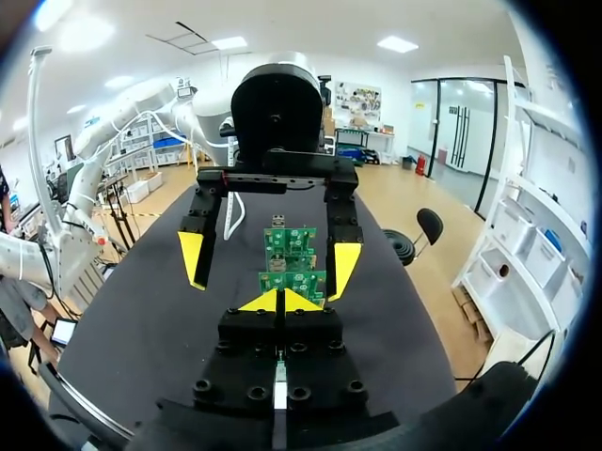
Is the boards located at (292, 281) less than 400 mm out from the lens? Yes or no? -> Yes
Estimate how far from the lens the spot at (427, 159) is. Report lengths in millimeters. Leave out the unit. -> 3588
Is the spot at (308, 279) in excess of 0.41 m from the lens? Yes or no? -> No
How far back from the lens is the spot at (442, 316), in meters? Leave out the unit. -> 0.947
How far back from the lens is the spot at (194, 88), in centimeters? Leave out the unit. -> 332.8
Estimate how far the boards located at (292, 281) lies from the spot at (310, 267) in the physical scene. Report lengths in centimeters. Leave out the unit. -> 9.2
